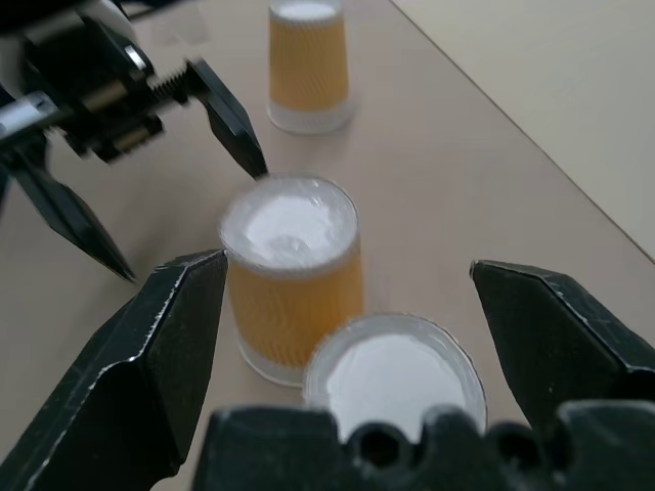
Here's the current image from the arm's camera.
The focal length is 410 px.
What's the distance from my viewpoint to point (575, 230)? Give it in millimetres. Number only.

285

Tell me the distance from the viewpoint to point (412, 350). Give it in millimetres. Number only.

137

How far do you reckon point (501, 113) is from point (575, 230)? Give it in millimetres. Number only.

150

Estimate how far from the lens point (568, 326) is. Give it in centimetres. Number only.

6.8

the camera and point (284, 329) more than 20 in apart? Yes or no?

No.

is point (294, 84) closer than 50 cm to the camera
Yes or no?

Yes.

